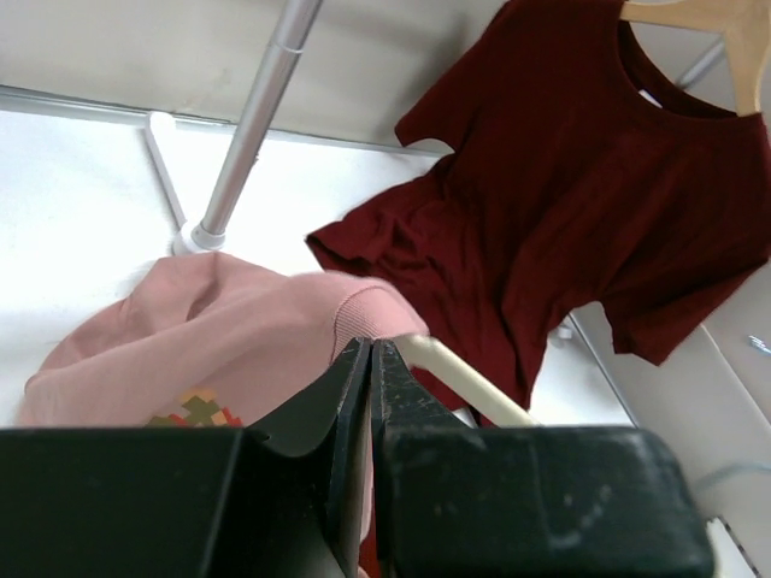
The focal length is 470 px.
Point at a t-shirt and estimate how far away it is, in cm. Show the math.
Position in the image: (580, 193)
Opposite edges: (426, 94), (699, 323)
Size in pixels = √((699 − 426)² + (323 − 94)²) = 356 px
Real size ≈ 49.2 cm
Distance = focal length × real size / size in pixels = 470 × 49.2 / 356 = 65.0 cm
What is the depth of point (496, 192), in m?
0.702
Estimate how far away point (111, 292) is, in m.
0.434
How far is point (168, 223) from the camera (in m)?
0.504
